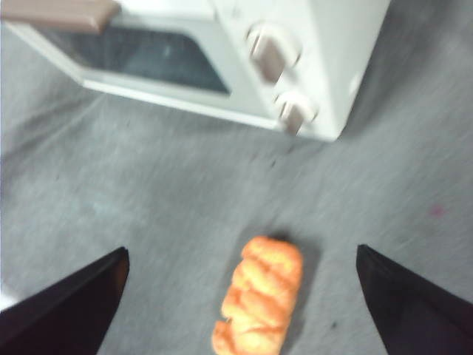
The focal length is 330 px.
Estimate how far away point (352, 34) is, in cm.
24.5
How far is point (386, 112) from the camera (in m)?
0.332
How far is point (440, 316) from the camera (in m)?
0.077
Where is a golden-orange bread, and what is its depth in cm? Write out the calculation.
Location: (259, 303)
Edges: (228, 290), (292, 311)
Size in pixels = sqrt((292 - 228)^2 + (311 - 290)^2) = 67 px
True size: about 5.7 cm
Depth = focal length * true size / size in pixels = 330 * 5.7 / 67 = 28.1 cm
